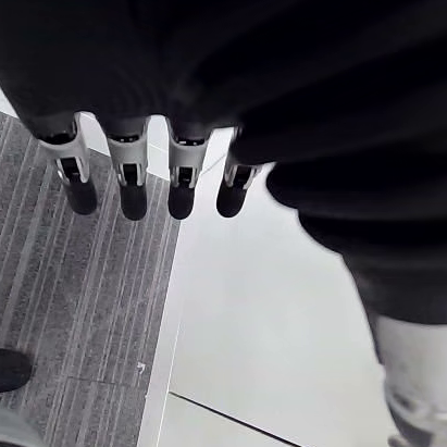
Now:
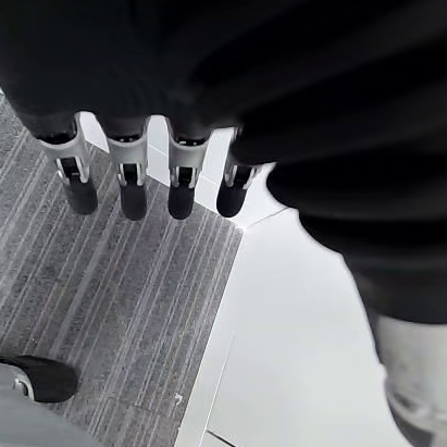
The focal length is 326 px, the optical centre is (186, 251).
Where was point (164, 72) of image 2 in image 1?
on the gripper
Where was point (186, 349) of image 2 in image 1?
[143, 318]
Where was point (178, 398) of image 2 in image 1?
[141, 367]
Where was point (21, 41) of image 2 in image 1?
on the gripper
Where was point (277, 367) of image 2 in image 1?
[222, 317]
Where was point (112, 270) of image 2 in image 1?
[52, 248]
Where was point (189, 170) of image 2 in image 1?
on the gripper
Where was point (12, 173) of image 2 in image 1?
out of view
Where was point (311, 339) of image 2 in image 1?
[248, 284]
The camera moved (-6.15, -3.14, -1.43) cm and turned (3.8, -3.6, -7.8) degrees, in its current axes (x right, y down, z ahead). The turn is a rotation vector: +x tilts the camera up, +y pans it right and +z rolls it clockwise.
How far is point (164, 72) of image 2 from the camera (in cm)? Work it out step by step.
Same point in image 1: it moves with the camera, so can't triangulate
Estimated depth: about 6.5 cm
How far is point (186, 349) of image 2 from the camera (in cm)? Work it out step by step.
Same point in image 1: (143, 318)
Lens distortion: small
Corrected for the turn = (143, 318) rotated by (-3.8, 3.6, 7.8) degrees = (153, 335)
Disparity in x = 153 - 186 = -33 px
Pixels from centre = 153 - 186 = -33 px
Depth = (focal length * move right - pixels from centre * move ahead) / disparity = (326 * (-6.15) - (-33) * (-1.43)) / (-33) = (-2004.9 - 47.19) / (-33) = -2052.09 / (-33) = 62.2 cm
